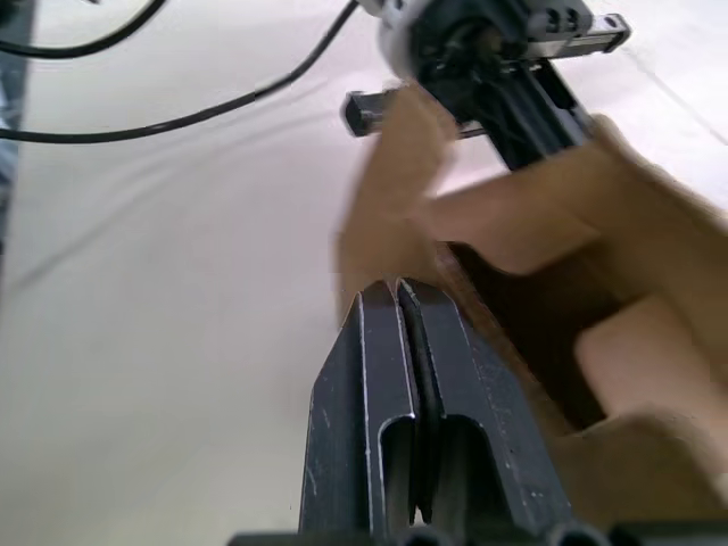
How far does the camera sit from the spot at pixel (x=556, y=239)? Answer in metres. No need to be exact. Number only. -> 0.11
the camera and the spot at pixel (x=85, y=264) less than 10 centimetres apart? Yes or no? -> no
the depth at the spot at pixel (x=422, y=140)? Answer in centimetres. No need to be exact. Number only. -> 9
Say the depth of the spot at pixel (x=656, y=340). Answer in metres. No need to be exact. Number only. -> 0.10
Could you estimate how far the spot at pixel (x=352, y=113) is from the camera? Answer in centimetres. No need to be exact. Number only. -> 14
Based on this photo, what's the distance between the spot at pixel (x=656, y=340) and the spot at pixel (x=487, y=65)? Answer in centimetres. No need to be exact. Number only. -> 10
